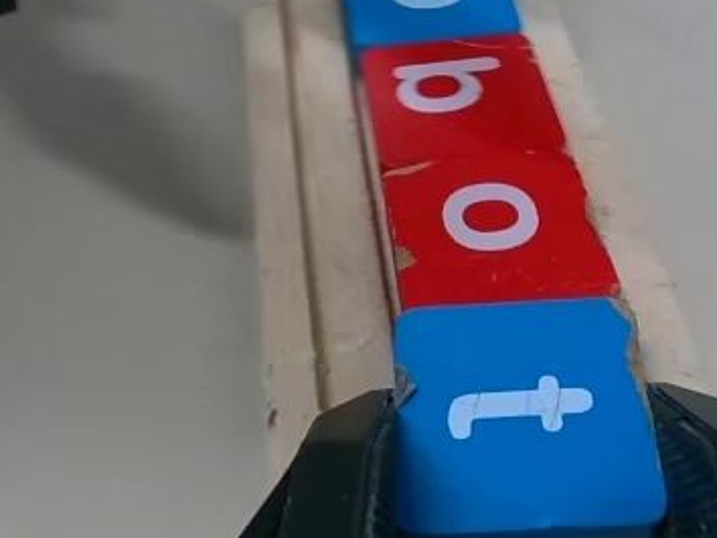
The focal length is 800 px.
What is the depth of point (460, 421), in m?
0.09
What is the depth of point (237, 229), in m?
0.12
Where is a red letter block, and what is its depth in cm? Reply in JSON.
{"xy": [497, 229], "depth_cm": 11.1}
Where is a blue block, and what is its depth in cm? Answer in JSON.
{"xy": [527, 458], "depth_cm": 8.6}
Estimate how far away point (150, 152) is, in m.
0.13
